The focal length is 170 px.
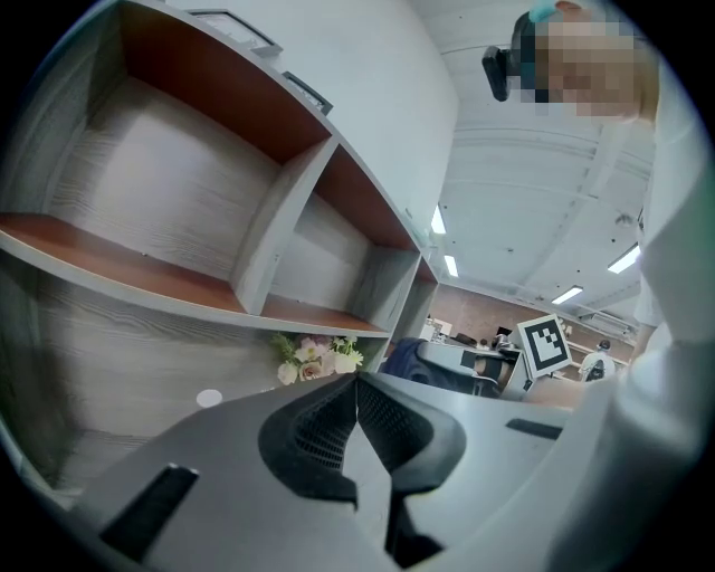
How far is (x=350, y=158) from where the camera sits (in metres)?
0.173

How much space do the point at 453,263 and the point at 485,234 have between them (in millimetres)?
1646

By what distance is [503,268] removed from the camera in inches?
134.89

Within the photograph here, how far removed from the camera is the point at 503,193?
5.423 ft

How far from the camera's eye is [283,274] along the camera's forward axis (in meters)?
0.291

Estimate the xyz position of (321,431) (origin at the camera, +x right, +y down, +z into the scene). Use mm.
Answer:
(-19, 72, 67)

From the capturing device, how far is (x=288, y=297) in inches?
12.28

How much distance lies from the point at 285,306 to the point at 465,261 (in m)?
5.014

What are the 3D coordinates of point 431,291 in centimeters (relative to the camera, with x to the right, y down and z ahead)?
(27.6, 1.7, 60.7)

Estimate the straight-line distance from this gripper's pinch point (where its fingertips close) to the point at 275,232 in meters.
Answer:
0.146

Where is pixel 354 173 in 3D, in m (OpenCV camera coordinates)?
(-0.005, -0.151, 0.200)

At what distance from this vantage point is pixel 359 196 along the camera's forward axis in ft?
0.827

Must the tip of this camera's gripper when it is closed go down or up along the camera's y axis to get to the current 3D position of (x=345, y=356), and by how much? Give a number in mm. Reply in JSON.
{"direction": "down", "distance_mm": 79}

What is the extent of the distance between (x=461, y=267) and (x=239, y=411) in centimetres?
561.4

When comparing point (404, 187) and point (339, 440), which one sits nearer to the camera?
point (339, 440)

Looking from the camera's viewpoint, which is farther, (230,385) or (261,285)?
(230,385)

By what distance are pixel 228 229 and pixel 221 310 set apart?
0.147m

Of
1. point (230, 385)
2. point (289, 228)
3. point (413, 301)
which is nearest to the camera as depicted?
point (289, 228)

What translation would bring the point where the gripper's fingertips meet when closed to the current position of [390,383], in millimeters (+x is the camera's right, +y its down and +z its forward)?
(11, 4, -20)

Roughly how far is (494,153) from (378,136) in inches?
77.41

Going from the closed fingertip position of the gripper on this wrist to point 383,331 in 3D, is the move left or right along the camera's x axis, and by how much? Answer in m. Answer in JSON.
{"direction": "right", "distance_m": 0.048}

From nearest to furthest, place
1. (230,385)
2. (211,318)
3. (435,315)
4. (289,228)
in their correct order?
1. (211,318)
2. (289,228)
3. (230,385)
4. (435,315)

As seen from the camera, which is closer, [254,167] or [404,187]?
[254,167]

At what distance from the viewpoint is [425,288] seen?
0.620m

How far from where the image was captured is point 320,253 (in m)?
0.339

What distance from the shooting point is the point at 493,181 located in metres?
1.586

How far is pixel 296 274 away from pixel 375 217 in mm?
187
